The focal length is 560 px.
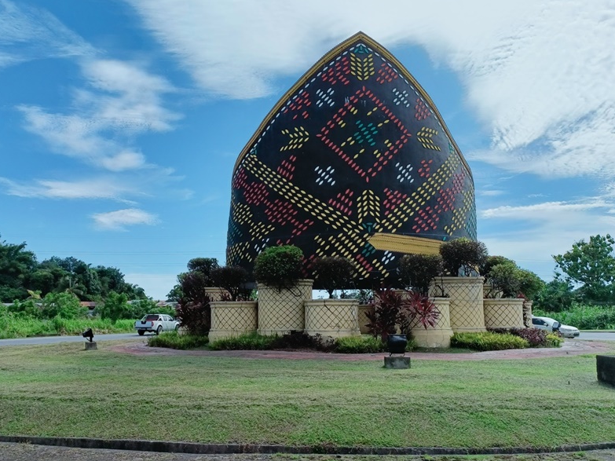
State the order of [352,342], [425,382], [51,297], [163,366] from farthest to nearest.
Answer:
[51,297]
[352,342]
[163,366]
[425,382]

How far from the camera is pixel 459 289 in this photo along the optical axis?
18046mm

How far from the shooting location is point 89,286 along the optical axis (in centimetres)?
7011

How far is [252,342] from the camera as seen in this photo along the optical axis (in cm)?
1687

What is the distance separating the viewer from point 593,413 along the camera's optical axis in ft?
22.6

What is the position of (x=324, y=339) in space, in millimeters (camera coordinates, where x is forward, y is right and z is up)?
(16578, 507, -3227)

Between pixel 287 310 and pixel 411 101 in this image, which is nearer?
pixel 287 310

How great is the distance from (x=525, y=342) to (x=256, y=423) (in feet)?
42.5

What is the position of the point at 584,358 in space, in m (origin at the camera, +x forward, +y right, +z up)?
(13.75, 6.66, -3.08)

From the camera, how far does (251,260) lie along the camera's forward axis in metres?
21.4

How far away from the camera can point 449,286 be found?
18.1 meters

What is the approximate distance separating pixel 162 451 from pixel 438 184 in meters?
17.2

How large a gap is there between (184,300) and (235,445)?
1491 centimetres

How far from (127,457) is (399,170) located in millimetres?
16306

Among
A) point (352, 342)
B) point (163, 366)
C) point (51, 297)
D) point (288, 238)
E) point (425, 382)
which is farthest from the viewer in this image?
point (51, 297)

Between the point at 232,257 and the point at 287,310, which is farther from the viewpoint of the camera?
the point at 232,257

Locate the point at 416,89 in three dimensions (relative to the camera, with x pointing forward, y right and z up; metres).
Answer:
(22.75, 4.36, 5.63)

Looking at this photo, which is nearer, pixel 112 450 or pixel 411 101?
pixel 112 450

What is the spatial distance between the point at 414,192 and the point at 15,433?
16345 mm

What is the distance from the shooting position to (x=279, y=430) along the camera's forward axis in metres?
6.32

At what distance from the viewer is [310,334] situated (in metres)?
16.8

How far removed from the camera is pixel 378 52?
22619 millimetres

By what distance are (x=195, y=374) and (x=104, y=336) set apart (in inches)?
932
